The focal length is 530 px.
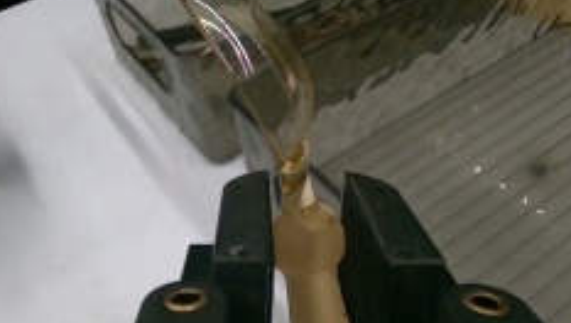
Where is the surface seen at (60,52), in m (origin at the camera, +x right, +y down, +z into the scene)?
(-0.175, -0.085, 0.404)

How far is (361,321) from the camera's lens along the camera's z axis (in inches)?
3.28

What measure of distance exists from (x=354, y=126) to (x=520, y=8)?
12.5 cm

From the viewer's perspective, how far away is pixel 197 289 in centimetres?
6.9

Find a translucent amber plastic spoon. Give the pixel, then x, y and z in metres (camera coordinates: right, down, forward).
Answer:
(248,55), at (-0.008, -0.022, 0.110)

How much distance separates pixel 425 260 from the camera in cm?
7.4

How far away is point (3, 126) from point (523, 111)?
1.070ft

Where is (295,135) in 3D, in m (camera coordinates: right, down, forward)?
(0.002, -0.005, 0.102)

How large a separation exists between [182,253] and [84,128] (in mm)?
128

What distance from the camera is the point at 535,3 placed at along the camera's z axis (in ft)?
1.085

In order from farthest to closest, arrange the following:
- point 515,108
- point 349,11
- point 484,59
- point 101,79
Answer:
point 101,79, point 484,59, point 515,108, point 349,11

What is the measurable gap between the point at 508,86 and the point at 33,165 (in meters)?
0.292

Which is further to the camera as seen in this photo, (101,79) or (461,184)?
(101,79)

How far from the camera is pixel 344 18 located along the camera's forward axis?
0.289 m

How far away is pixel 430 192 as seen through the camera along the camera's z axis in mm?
276

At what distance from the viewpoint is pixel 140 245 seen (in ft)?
0.880

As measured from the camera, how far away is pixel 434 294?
0.243ft

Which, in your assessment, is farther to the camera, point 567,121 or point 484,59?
point 484,59
